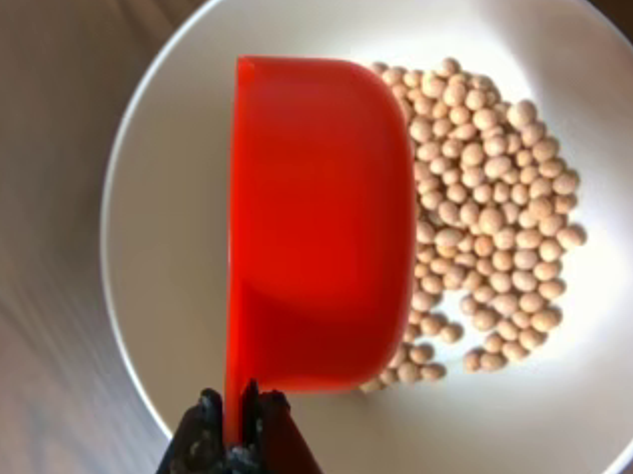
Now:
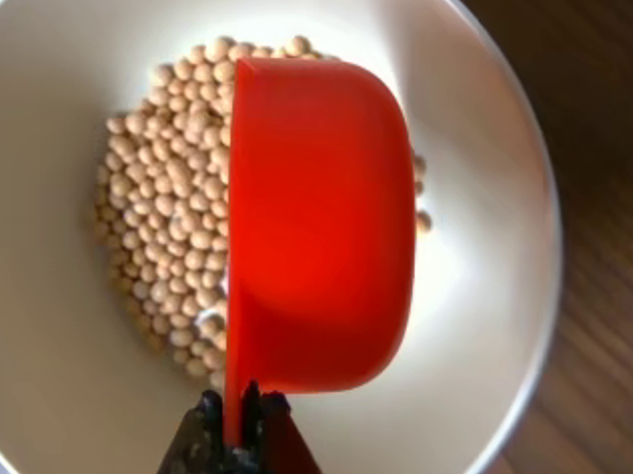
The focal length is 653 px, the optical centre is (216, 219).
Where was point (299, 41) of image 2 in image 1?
[448, 62]
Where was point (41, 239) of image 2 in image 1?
[206, 246]
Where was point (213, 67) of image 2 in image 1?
hidden
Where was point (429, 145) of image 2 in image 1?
[580, 157]
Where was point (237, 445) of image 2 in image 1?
on the gripper
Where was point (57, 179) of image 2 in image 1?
[222, 193]
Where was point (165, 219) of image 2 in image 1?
hidden
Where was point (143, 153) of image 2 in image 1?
hidden
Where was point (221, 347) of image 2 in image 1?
hidden
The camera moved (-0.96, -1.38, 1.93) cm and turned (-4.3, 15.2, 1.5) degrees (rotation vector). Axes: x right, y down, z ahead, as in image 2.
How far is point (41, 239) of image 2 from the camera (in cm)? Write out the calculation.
In image 1: (206, 246)
Lens distortion: small
With the camera's turn undone = (206, 246) rotated by (4.3, -15.2, -1.5) degrees = (28, 199)
Disparity in y = 199 − 239 = -40 px
Pixels from centre = 199 − 219 = -20 px
Depth = (focal length × move down − pixels from centre × move ahead) / disparity = (653 × (-1.38) − (-20) × 1.93) / (-40) = (-901.14 − (-38.6)) / (-40) = -862.54 / (-40) = 21.6 cm
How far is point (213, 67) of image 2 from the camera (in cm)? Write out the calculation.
In image 1: hidden, so can't triangulate
Depth ≈ 21.1 cm
